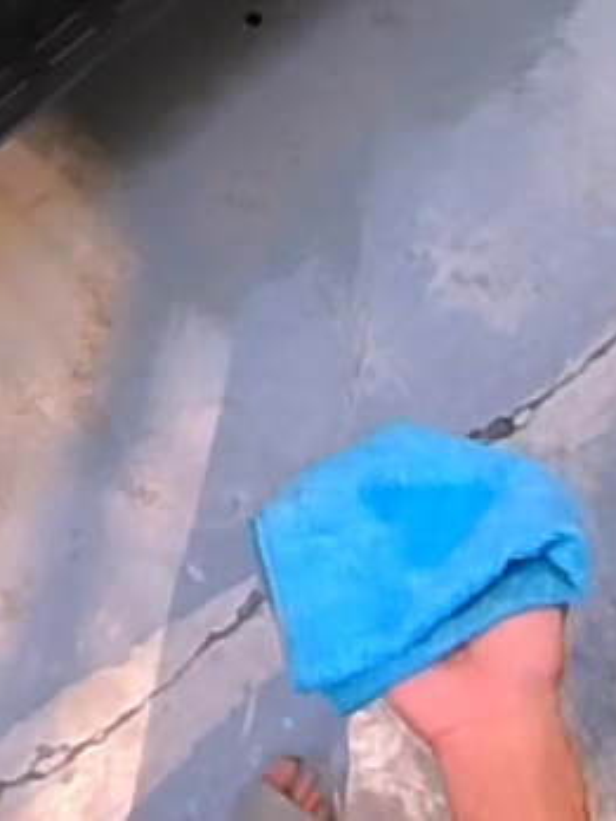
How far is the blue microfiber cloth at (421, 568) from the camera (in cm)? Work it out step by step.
Opposite edges: (279, 641), (570, 497)
Actual span ≈ 17.4 cm
Span in pixels = √((570 − 279)² + (641 − 497)²) = 325 px
Focal length ≈ 1340 px
Depth = focal length × actual span ÷ span in pixels = 1340 × 17.4 ÷ 325 = 71.7 cm
